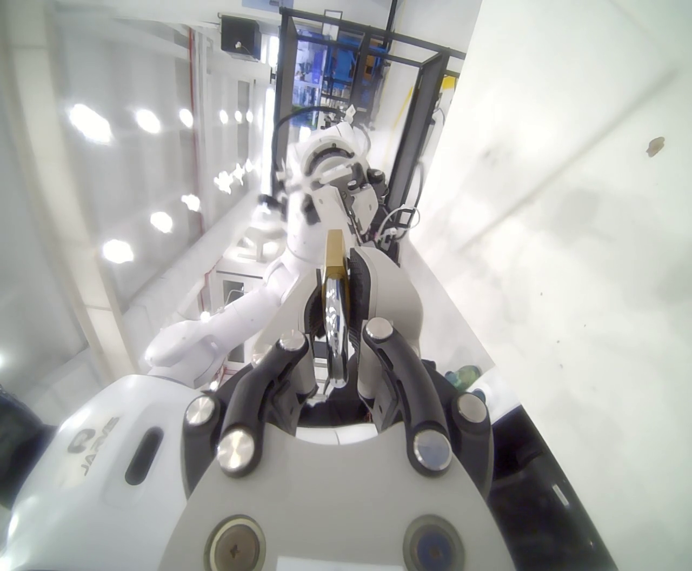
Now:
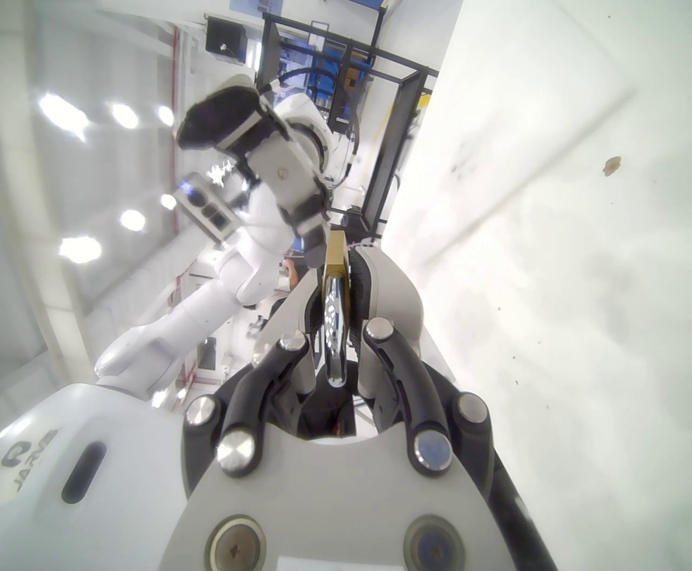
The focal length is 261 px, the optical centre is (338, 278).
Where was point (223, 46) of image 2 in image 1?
[237, 44]
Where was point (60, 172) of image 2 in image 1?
[91, 179]
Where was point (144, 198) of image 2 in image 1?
[170, 200]
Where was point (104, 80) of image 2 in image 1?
[126, 87]
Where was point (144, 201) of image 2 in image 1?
[170, 203]
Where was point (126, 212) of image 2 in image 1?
[154, 214]
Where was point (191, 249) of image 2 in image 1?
[216, 246]
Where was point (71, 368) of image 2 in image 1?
[111, 363]
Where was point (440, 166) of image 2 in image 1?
[471, 152]
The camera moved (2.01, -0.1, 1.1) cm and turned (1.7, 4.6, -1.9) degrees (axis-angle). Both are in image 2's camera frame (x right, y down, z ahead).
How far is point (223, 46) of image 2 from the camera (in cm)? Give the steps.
In image 1: (237, 44)
Lens distortion: too large to triangulate
Depth by eye ≈ 332.4 cm
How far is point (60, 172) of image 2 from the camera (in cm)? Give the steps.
In image 1: (91, 179)
Lens distortion: too large to triangulate
Depth by eye ≈ 297.7 cm
